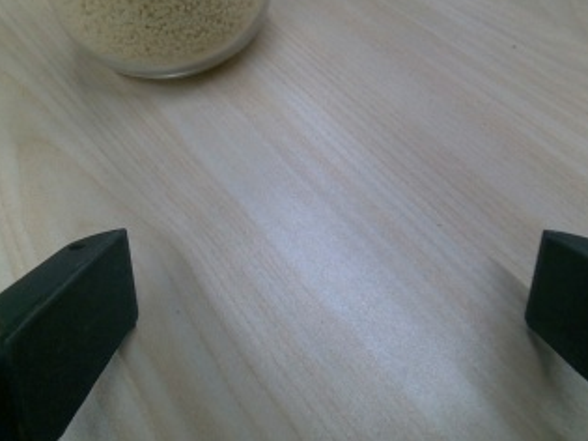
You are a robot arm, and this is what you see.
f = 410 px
quick q: the surface at [378, 255] farther from cam than the surface at [497, 75]?

no

Taking the surface at [247, 301] as the reference, how far behind it is the surface at [572, 94] in depth? [centimeters]

4.0 centimeters

Which is at less depth: the surface at [282, 146] or the surface at [58, 42]?

the surface at [282, 146]

distance from camera to the surface at [148, 264]? [centimeters]

13.6 centimeters

